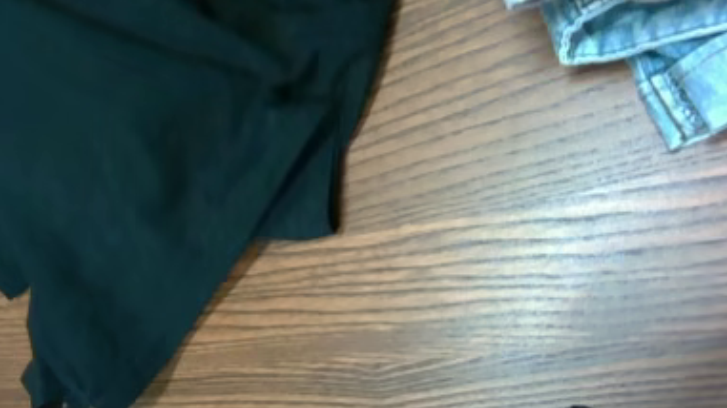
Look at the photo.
Depth estimate for point (710, 145), please. A rough figure will do. Tell me briefly.
Answer: 11 inches from the camera.
Point (701, 168) and point (121, 342): which is further from the camera? Tell me briefly.
Answer: point (121, 342)
Quick one: depth of point (342, 145)? A rough figure will do. Tell me briefly.
Answer: 14 inches.
What's the distance from my viewpoint to point (304, 391)? A rough figure will do. Tell me briefly.
Answer: Estimated at 14 inches.
Depth estimate for point (84, 98), please. A rough figure will do. Tell me briefly.
Answer: Somewhere near 16 inches.
Tell me the distance between the camera and point (252, 195). A rough figure will do. Tell me briefly.
Answer: 15 inches or so.
Estimate the distance that separates point (304, 391) and point (252, 195). A rough figure will do. Tell me briefly.
Answer: Best guess: 5 inches.
